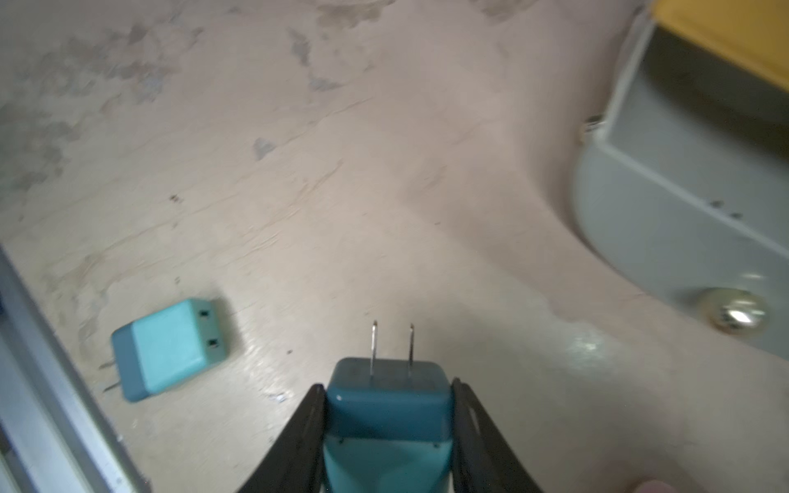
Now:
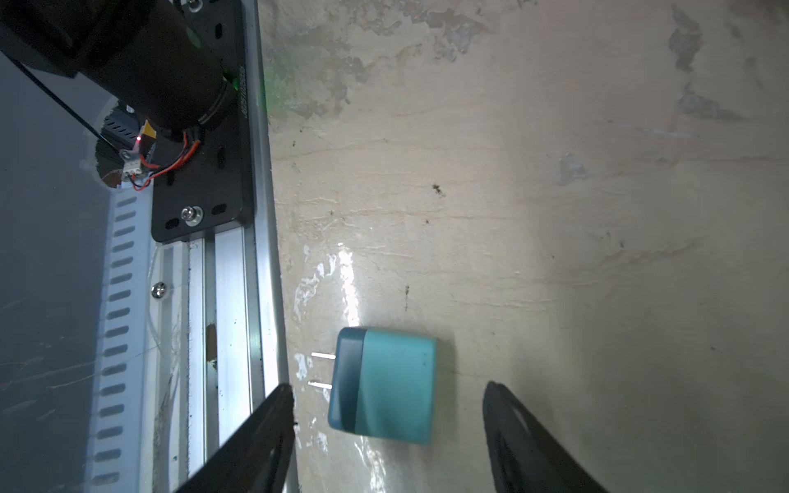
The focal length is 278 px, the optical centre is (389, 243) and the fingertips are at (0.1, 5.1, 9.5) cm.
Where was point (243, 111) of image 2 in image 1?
out of view
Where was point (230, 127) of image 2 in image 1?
out of view
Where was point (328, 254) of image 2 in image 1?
[98, 291]
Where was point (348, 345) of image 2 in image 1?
[121, 339]
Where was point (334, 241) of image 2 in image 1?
[99, 278]
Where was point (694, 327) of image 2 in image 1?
[353, 208]
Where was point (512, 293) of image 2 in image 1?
[253, 242]
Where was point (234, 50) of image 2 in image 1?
out of view
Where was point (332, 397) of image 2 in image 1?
[123, 382]
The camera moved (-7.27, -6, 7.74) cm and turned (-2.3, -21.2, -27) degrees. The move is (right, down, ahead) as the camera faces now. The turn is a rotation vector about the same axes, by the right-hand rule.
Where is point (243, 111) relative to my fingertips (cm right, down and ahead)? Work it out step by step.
Match in image 1: out of view, so can't triangulate
Estimated depth: about 20.2 cm
Right of the camera: about -10.7 cm
Down from the camera: about -9.0 cm
Offset = (right, down, depth) - fingertips = (-10.7, -9.0, 20.2) - (0.1, 5.1, 9.5) = (-10.8, -14.1, 10.7) cm
Between the fingers? no
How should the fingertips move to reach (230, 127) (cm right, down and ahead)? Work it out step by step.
Match in image 1: out of view, so can't triangulate
Estimated depth: about 19.5 cm
Right of the camera: about -11.2 cm
Down from the camera: about -7.6 cm
Offset = (right, down, depth) - fingertips = (-11.2, -7.6, 19.5) - (0.1, 5.1, 9.5) = (-11.3, -12.7, 10.0) cm
Between the fingers? no
